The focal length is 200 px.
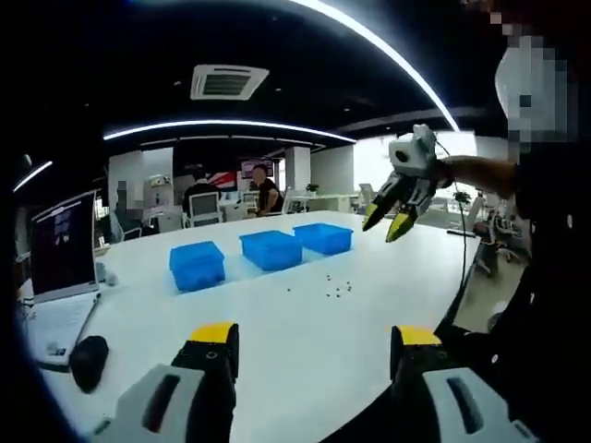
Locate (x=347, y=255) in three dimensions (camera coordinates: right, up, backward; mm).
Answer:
(106, -44, -526)

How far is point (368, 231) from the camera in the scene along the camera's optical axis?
0.806 meters

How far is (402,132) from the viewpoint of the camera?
4.209 meters

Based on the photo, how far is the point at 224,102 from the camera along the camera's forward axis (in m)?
2.415

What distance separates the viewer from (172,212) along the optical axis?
8.171 feet

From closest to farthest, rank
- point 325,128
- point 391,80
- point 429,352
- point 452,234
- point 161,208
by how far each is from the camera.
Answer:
point 429,352 → point 452,234 → point 391,80 → point 161,208 → point 325,128

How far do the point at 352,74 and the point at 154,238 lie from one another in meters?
2.931

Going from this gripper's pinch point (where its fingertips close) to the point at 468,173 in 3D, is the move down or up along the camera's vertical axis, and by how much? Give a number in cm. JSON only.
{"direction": "up", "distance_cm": 17.9}

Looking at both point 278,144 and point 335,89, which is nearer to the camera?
point 335,89

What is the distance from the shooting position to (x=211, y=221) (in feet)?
8.335

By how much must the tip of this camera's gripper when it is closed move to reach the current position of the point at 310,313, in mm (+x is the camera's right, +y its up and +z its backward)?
(5, -61, -154)

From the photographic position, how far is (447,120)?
288.8 centimetres

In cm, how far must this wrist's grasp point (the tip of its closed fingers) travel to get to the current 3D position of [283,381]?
10.1

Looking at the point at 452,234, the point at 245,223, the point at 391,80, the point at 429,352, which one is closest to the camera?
the point at 429,352

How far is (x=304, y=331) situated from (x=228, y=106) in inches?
143.38

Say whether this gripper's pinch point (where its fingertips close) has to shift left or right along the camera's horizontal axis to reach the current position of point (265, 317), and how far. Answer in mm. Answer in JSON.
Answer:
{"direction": "left", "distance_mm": 62}

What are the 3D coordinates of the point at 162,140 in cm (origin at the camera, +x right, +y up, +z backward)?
(-348.2, 235.2, -321.9)

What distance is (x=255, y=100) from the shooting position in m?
2.543

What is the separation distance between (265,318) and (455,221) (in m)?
2.207

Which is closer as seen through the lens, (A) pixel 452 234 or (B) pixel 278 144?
(A) pixel 452 234

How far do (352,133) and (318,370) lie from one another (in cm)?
541.1

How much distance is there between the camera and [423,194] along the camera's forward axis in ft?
0.859

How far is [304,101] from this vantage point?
9.189 ft

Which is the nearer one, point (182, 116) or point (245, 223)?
point (245, 223)

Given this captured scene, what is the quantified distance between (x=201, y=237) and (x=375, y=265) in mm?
709

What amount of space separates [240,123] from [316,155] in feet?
9.296

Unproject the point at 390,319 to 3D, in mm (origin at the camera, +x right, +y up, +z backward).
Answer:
(117, -116, -248)
